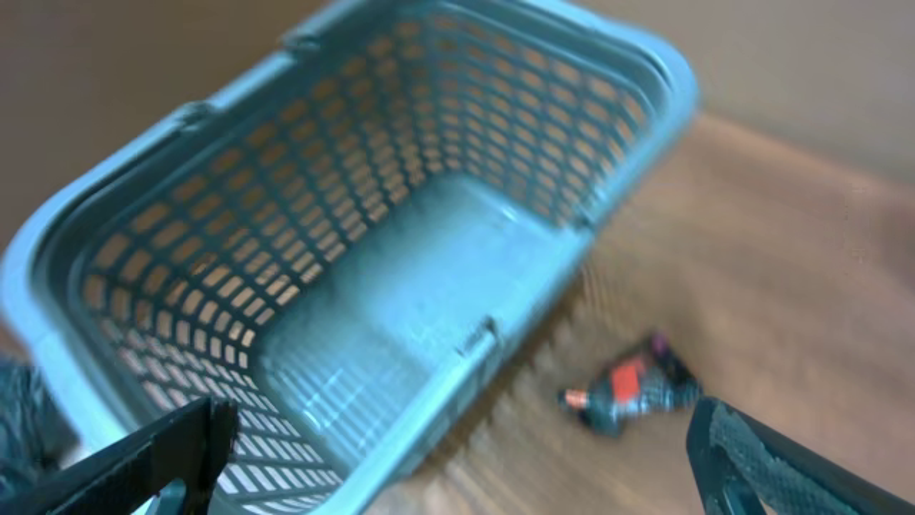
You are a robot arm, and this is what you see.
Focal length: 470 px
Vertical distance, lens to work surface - 505 millimeters
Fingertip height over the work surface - 407 millimeters
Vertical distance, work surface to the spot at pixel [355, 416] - 24 millimeters
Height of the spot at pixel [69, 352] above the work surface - 271 millimeters
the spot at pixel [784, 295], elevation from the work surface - 0 millimeters
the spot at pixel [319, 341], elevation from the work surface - 27 millimeters
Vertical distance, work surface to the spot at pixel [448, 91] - 160 millimeters
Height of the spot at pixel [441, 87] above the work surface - 164 millimeters
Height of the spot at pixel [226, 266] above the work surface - 141 millimeters
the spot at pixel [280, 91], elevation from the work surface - 254 millimeters
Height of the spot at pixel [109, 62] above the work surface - 242 millimeters
